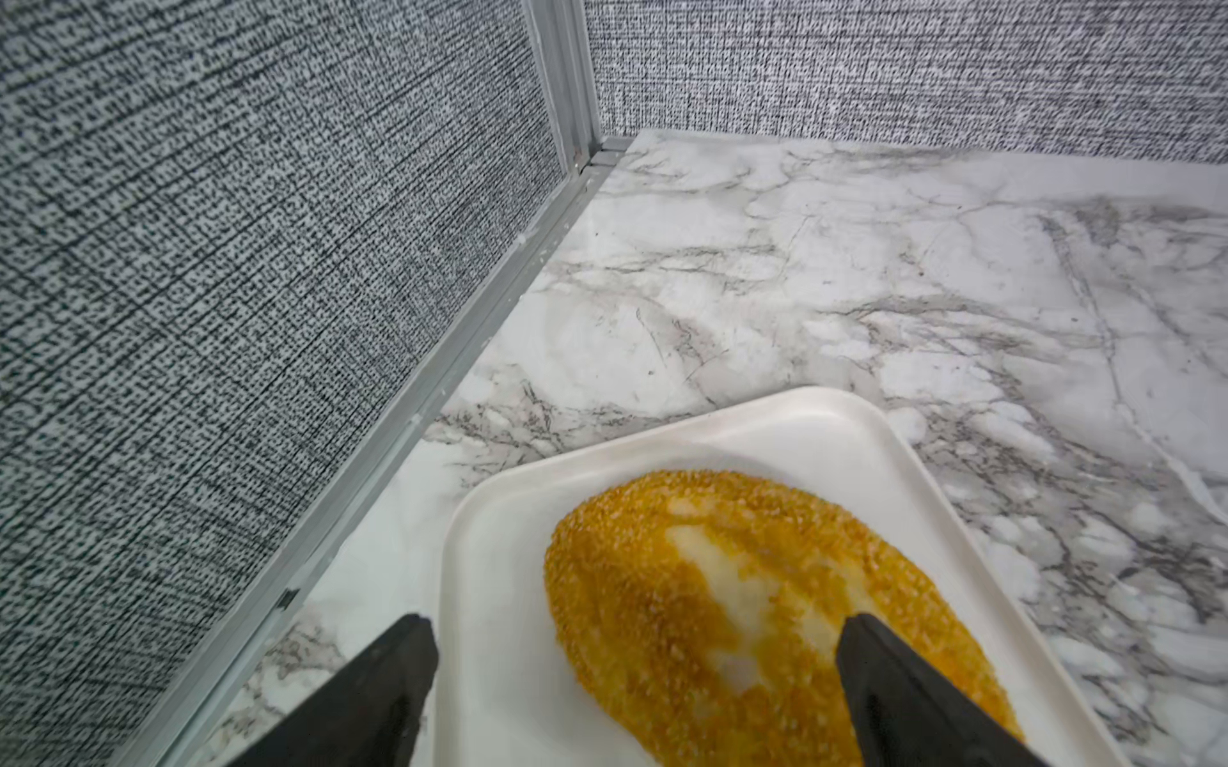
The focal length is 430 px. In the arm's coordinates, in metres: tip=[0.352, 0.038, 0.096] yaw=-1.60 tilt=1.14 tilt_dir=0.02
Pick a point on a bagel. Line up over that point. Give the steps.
Bagel: pixel (664, 583)
Spot straight below the gripper: (639, 661)
Error right in the image ≈ 0.008 m
Error up in the image ≈ 0.018 m
Image right, in the arm's axes = (cos(yaw), sin(yaw)) = (cos(-1.60), sin(-1.60)) = (-0.029, -1.000)
Image up, in the arm's axes = (-sin(yaw), cos(yaw)) = (1.000, -0.029)
Move = error right × image right + error up × image up = 0.008 × (-0.029, -1.000) + 0.018 × (1.000, -0.029) = (0.018, -0.009) m
New position = tip + move = (0.352, 0.038) + (0.018, -0.009) = (0.370, 0.029) m
Length of the move = √(0.018² + (-0.009)²) = 0.02012 m
Lined up before the move (within 0.02 m)? 0.02012 ≥ 0.02, so no
